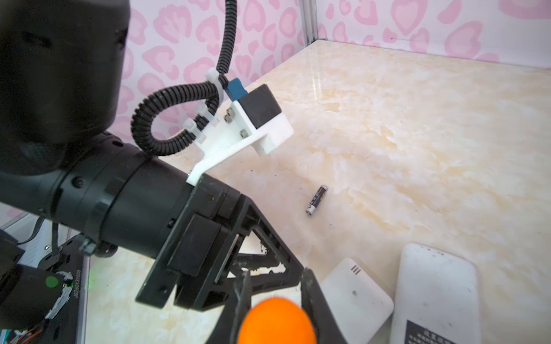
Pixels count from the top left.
Can you tell how far the spot at pixel (502, 34) is from the camera (inches)? No need to be exact. Number only.
13
Can you tell how far the loose black battery at (316, 198) is from the camera (inches)? No need to be exact. Number only.
10
Can you tell how far the spot at pixel (409, 58) is from the camera (inches)? No need to be exact. Number only.
16
Can you tell how far the spot at pixel (502, 113) is from the camera (inches)? No need to be exact. Number only.
10
Can you tell how far the spot at pixel (135, 201) is from the camera (inches)? No need to be exact. Number only.
4
Can you tell how far the spot at pixel (134, 156) is from the camera (inches)? No need to be exact. Number only.
5
Calculate the distance from the spot at pixel (134, 156) to the screwdriver at (277, 321). Measure in inches. No need to be exact. Number only.
5
In the actual world, the spot at pixel (502, 34) is how far from the loose black battery at (316, 198) (inches)? No need to be exact. Number only.
17
